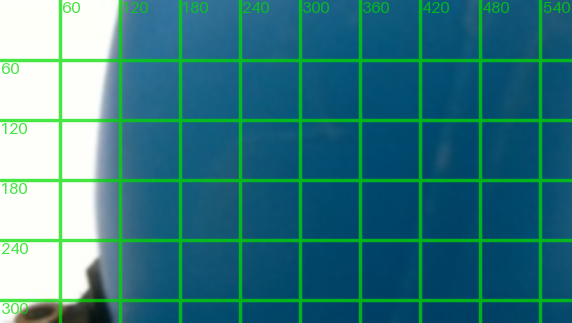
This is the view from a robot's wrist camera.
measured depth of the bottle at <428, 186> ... 0.05 meters
